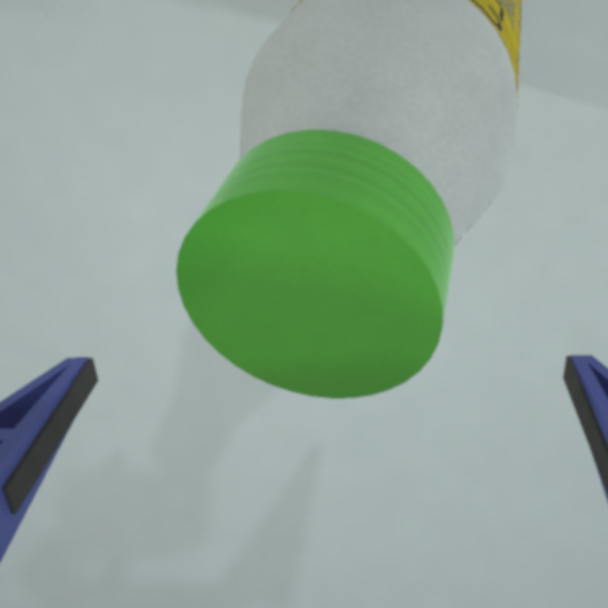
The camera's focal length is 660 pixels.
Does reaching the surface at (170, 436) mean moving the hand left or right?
left
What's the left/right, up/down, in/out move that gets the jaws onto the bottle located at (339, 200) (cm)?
0.5 right, then 4.6 up, then 3.5 back
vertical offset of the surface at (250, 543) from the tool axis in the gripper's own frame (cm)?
25.1 down
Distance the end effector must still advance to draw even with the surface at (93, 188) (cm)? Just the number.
13.0
